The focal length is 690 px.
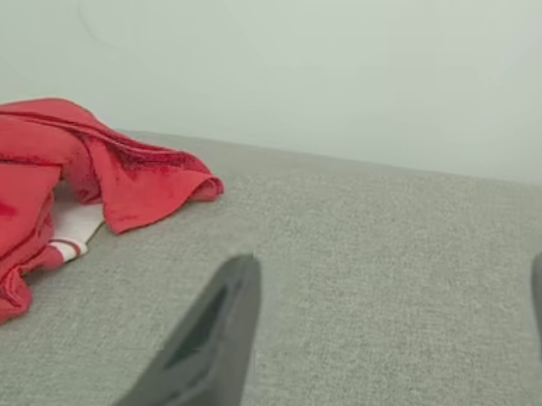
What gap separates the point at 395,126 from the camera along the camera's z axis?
0.647 metres

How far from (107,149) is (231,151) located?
117 millimetres

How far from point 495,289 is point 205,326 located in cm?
26.4

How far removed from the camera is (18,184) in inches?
13.46

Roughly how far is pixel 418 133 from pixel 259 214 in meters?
0.300

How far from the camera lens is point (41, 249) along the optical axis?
1.115ft

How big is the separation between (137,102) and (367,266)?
1.375ft

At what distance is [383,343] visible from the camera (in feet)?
0.959

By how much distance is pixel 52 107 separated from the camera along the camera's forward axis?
40.6 cm

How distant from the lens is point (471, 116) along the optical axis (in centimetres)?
62.5

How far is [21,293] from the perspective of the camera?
320 millimetres

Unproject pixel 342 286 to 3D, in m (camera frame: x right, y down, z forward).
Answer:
(0.036, 0.041, 0.331)

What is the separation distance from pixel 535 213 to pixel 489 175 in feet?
0.792

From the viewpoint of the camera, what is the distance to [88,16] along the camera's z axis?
0.676m

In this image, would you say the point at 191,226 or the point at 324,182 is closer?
the point at 191,226

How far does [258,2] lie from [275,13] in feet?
0.057

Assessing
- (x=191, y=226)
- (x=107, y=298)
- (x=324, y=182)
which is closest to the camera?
(x=107, y=298)

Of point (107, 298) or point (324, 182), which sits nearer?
point (107, 298)

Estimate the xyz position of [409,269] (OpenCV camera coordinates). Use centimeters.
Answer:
(7.2, 3.4, 34.2)

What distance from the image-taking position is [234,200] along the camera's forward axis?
41.1 cm

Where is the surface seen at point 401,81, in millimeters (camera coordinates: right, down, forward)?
(122, -112, 628)

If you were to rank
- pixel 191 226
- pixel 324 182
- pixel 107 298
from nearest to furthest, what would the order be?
1. pixel 107 298
2. pixel 191 226
3. pixel 324 182
